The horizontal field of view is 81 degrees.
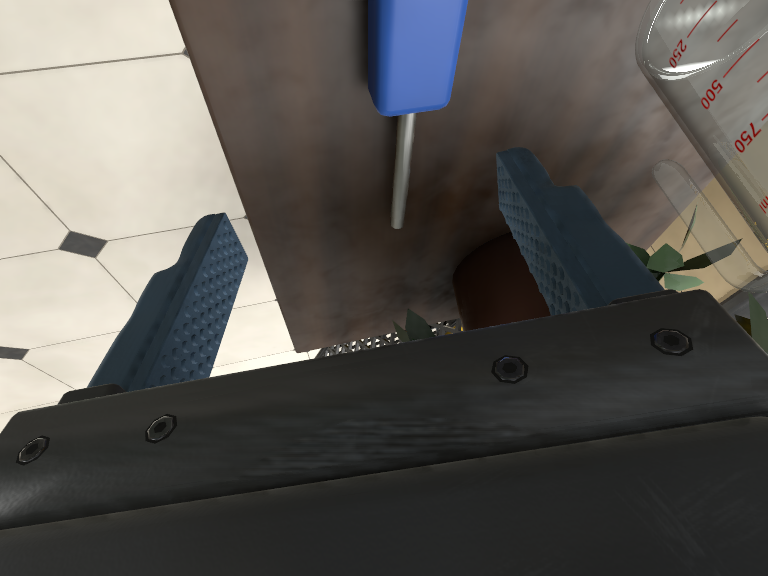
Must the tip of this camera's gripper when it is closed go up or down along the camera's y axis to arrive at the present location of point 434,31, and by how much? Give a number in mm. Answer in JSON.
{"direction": "up", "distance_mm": 81}

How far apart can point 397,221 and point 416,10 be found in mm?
145

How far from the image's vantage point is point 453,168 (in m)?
0.303

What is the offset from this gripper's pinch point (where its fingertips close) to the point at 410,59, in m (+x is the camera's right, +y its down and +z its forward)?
(0.018, -0.074, 0.046)

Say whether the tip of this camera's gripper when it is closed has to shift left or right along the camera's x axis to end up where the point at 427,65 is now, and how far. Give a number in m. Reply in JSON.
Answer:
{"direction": "right", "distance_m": 0.026}

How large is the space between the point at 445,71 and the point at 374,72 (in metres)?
0.033

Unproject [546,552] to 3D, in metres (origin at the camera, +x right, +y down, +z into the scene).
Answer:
(0.015, 0.025, 0.042)

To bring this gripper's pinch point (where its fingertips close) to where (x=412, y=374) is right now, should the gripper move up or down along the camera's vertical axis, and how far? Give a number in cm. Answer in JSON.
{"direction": "down", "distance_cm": 3.9}

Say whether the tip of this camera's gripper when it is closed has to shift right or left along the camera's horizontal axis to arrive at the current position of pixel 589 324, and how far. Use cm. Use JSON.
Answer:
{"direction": "right", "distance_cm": 3.6}

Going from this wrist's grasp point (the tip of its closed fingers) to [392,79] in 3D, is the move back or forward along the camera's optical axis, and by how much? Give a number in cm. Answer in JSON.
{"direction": "forward", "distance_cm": 5.3}

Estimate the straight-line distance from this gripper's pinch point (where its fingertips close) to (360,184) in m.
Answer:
0.149

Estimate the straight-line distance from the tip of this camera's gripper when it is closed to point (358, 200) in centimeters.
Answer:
16.0

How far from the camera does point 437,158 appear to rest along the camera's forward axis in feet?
0.953

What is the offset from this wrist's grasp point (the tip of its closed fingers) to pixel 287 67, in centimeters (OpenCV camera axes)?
(-3.9, -7.8, 6.3)

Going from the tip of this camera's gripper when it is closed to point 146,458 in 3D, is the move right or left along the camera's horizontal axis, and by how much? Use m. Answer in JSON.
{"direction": "left", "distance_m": 0.026}

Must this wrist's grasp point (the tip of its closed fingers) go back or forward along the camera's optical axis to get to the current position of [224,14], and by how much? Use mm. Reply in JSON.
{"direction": "forward", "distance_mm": 37}

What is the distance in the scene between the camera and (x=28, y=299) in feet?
5.409

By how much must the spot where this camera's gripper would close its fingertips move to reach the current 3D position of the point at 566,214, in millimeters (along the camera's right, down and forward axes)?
(50, 9, -45)

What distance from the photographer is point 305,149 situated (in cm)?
25.8
